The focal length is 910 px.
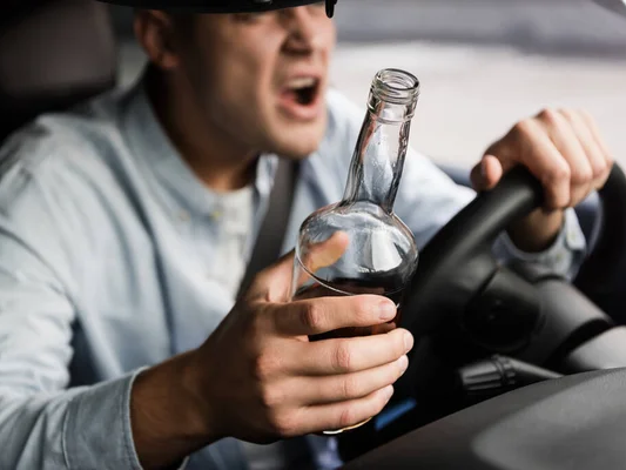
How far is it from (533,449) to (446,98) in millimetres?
2031

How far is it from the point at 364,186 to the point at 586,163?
1.15 feet

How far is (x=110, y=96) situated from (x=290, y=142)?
315mm

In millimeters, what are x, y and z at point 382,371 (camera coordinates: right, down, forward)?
(53, 104, 693)

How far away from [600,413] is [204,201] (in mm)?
808

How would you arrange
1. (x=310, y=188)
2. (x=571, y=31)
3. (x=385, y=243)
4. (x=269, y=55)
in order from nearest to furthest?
(x=385, y=243), (x=269, y=55), (x=310, y=188), (x=571, y=31)

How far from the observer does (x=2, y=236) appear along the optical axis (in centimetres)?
114

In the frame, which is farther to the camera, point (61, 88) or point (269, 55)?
point (61, 88)

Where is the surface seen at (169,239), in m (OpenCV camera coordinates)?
(-0.20, 0.01, 1.28)

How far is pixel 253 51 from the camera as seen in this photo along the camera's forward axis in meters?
1.19

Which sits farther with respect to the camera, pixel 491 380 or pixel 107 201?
pixel 107 201

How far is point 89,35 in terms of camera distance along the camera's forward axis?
1.52m

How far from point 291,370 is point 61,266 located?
1.85 feet

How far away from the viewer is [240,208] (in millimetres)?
1392

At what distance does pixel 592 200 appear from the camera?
151 centimetres

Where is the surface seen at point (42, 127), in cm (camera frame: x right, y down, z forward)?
(-38, -15, 127)

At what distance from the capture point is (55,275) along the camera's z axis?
1150mm

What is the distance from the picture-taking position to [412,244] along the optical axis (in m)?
0.77

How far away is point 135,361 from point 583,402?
2.59 feet

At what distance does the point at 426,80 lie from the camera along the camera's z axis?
258 cm

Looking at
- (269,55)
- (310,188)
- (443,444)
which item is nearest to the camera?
(443,444)

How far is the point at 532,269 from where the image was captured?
1039 mm

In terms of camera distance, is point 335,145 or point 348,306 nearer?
point 348,306
